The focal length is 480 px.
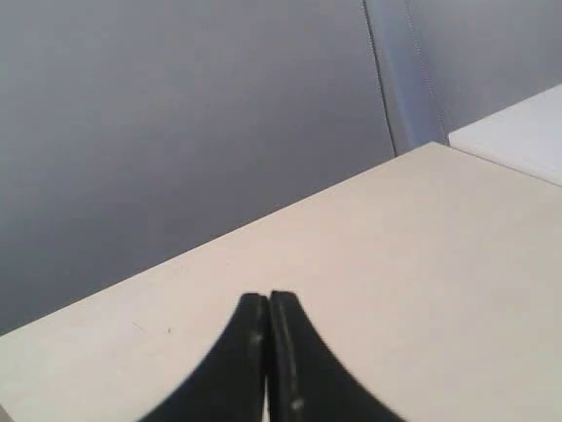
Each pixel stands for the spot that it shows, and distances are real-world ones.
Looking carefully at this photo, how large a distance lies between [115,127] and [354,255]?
0.50 metres

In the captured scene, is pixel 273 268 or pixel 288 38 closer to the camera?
pixel 273 268

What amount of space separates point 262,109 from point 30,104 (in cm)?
39.0

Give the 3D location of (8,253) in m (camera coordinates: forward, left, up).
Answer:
(0.830, 0.471, -0.074)

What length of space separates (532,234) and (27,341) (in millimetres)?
607

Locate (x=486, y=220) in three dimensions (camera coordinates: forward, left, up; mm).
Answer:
(506, -213, -10)

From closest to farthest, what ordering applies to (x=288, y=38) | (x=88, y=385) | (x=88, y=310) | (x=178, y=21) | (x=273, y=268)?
(x=88, y=385) < (x=273, y=268) < (x=88, y=310) < (x=178, y=21) < (x=288, y=38)

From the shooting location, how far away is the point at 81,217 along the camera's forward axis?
848mm

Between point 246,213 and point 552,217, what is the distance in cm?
58.2

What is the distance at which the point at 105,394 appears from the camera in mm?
478

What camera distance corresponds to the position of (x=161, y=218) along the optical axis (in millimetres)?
897

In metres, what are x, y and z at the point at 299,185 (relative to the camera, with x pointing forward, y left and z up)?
(0.973, -0.038, 0.052)

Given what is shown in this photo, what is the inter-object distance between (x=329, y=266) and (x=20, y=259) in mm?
593

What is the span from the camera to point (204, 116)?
2.831 ft

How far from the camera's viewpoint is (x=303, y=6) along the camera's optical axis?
2.825 ft

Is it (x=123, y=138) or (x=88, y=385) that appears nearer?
(x=88, y=385)

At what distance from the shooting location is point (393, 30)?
933 mm

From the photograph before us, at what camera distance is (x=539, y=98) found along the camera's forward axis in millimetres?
705

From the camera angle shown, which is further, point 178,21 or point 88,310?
point 178,21

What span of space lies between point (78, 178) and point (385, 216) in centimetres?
53.8

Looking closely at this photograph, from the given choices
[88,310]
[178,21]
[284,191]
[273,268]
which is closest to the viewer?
[273,268]

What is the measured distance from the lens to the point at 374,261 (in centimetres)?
51.1

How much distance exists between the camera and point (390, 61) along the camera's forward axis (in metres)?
0.95
